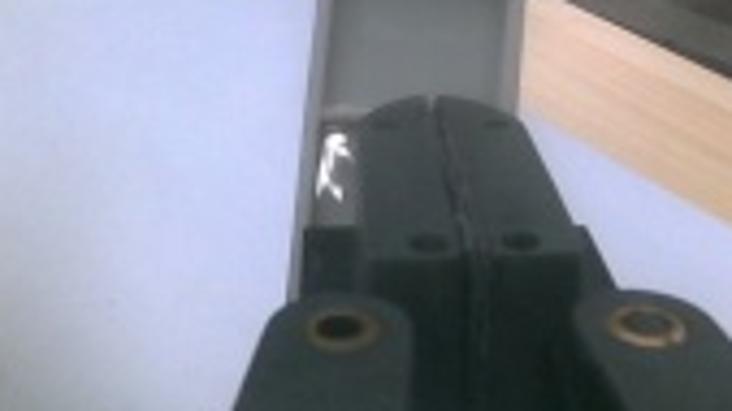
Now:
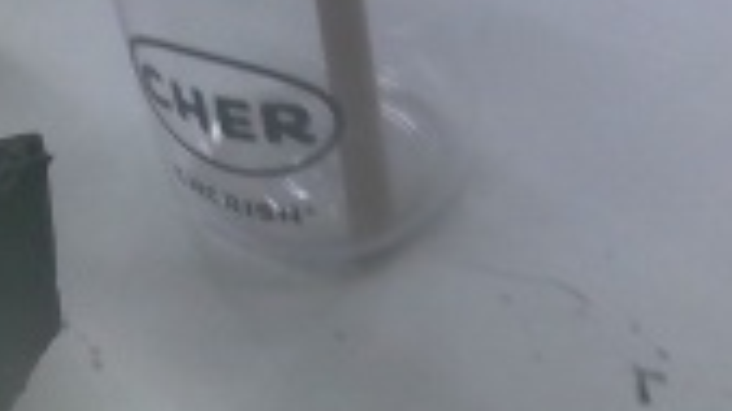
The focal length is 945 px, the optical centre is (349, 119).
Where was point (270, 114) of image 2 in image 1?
out of view
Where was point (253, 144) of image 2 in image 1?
out of view
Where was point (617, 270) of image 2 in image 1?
out of view
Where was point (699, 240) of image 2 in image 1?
out of view
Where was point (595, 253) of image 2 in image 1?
out of view
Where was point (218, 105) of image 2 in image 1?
out of view
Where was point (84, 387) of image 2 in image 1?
out of view
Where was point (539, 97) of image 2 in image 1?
out of view
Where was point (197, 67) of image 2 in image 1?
out of view
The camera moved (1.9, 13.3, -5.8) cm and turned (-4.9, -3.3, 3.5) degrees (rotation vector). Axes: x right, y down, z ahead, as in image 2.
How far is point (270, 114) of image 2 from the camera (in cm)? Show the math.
In image 1: out of view, so can't triangulate
Depth: about 16.2 cm
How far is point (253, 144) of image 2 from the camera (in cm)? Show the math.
In image 1: out of view, so can't triangulate
Depth: about 16.7 cm
